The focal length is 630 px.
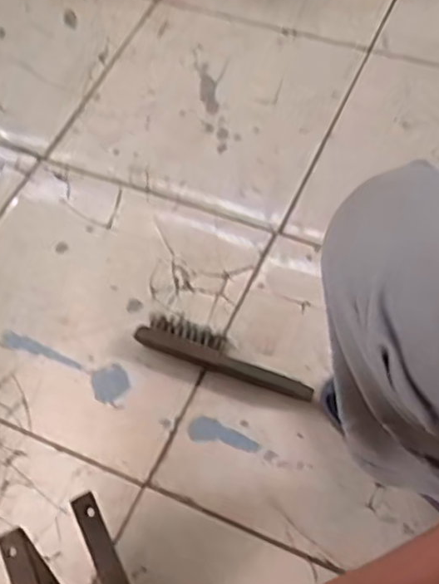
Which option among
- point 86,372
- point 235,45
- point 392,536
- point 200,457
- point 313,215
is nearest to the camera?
point 392,536

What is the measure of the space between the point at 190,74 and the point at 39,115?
0.266 meters

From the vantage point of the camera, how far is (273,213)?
954 mm

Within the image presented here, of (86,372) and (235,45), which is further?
(235,45)

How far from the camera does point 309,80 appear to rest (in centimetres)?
108.3

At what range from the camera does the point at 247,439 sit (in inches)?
29.92

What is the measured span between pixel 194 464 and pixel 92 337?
0.761ft

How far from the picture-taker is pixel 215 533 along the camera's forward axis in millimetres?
707

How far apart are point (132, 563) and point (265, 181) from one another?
591 mm

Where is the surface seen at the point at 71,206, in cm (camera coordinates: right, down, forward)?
(-22.8, -12.9, 99.4)

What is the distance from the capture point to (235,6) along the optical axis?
47.59 inches

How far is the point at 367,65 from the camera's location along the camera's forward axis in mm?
1095

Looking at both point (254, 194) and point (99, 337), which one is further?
point (254, 194)

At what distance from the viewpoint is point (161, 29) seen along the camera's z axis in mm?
1199

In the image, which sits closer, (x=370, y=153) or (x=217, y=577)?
(x=217, y=577)

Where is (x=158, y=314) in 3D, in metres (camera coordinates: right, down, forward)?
(-0.082, 0.032, 0.848)

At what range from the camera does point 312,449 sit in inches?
29.40

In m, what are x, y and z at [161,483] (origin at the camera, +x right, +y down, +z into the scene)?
(-0.070, 0.232, 0.744)

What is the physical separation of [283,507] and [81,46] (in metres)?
0.900

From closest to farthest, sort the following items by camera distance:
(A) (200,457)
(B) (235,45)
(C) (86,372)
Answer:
(A) (200,457) → (C) (86,372) → (B) (235,45)

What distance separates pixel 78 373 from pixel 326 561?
39.5 centimetres

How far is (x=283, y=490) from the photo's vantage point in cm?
72.4

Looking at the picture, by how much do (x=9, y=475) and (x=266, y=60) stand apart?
31.25 inches
